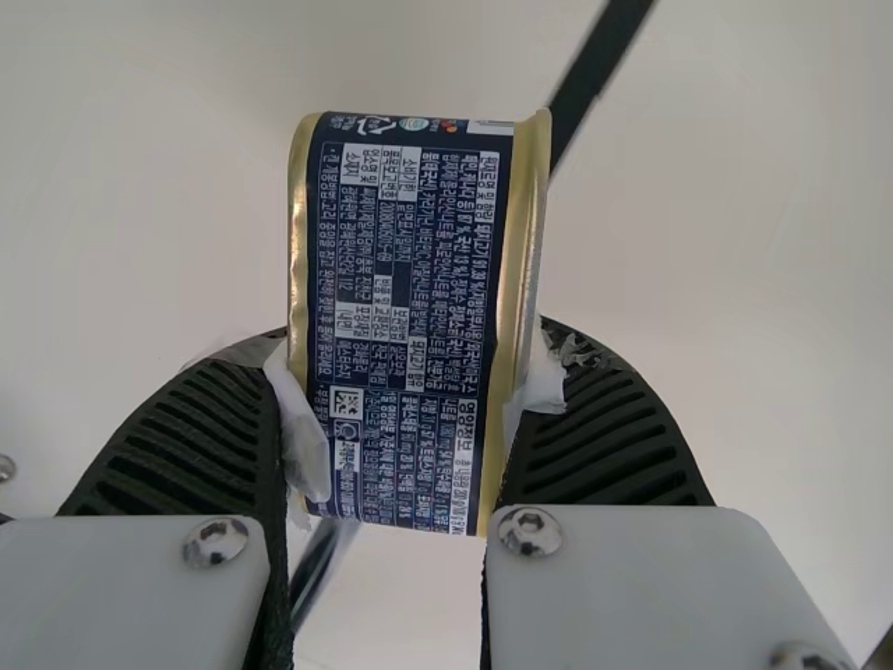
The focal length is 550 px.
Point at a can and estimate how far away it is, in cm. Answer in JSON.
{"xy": [416, 212], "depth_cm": 9.4}
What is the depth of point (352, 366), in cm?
10.0
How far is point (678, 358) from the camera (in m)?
0.28
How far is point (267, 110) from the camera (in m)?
0.25
